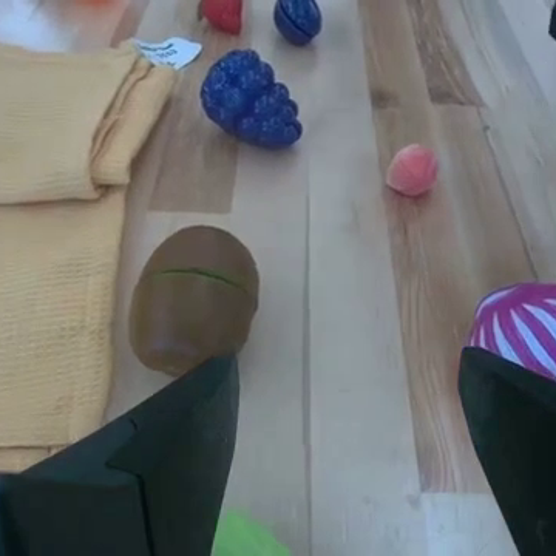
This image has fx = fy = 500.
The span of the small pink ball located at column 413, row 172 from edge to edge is three centimetres.
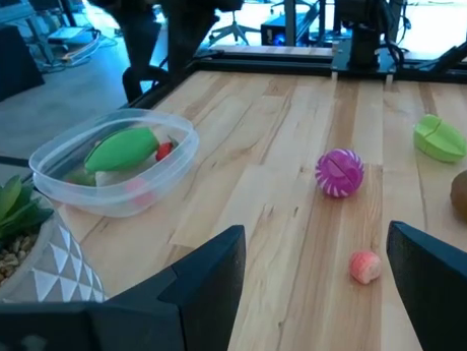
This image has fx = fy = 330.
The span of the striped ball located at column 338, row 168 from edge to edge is five centimetres.
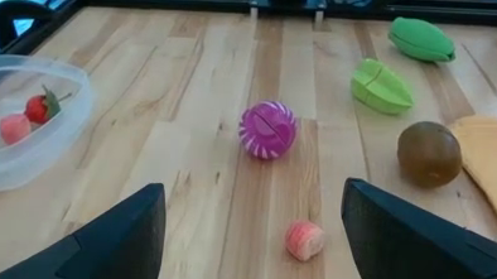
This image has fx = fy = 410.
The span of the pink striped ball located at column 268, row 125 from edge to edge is five centimetres.
